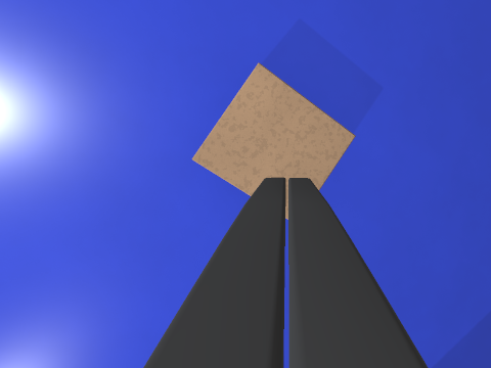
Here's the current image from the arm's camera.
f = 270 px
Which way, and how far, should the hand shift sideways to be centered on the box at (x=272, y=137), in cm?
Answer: 1.0 centimetres to the left
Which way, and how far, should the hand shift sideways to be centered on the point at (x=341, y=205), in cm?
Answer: 4.6 centimetres to the right
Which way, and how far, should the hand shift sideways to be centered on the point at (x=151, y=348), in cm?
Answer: 10.5 centimetres to the left
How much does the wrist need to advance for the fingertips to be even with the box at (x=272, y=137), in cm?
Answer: 9.1 centimetres
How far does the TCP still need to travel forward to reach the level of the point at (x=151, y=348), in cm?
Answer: 3.8 centimetres
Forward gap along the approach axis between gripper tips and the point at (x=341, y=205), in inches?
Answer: 4.2 inches
